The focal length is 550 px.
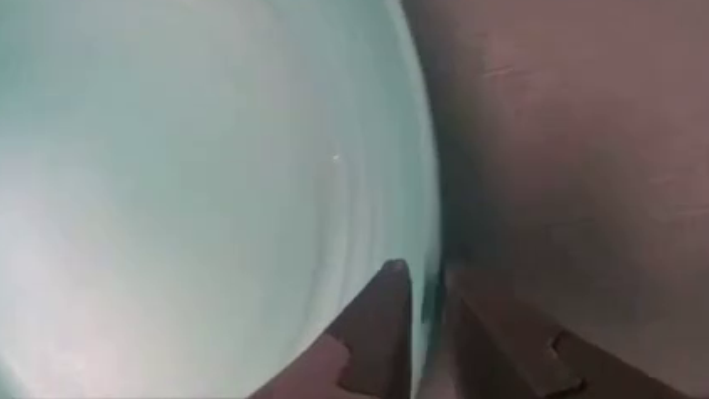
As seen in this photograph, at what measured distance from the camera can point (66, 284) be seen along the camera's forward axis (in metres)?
0.172

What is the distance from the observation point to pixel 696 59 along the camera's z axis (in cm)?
11.6

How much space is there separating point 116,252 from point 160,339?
29 mm

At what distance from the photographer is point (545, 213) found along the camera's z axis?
13.1cm

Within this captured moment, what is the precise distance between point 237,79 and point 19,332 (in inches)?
4.43

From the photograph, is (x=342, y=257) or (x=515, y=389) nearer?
(x=515, y=389)

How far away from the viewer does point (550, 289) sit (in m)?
0.131

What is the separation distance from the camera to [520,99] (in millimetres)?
131

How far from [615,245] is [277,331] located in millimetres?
89

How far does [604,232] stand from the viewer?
0.126 meters

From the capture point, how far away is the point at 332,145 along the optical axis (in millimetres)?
140

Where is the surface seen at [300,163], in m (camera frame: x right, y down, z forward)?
(-0.014, -0.009, 0.143)

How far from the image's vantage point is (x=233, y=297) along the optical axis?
0.153 meters

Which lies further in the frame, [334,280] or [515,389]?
[334,280]

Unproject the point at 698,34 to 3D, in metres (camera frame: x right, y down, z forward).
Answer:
(0.075, -0.036, 0.115)

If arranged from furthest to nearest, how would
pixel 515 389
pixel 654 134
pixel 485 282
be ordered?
pixel 654 134, pixel 485 282, pixel 515 389

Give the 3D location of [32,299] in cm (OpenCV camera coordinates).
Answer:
(-10.2, 3.2, 17.7)

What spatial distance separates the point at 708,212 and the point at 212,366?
0.133 m

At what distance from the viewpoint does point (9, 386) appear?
18.1 centimetres

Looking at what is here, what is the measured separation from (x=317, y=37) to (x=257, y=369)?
90mm

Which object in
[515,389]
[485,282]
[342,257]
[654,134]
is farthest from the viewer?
[342,257]

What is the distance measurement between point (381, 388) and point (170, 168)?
11.3 cm
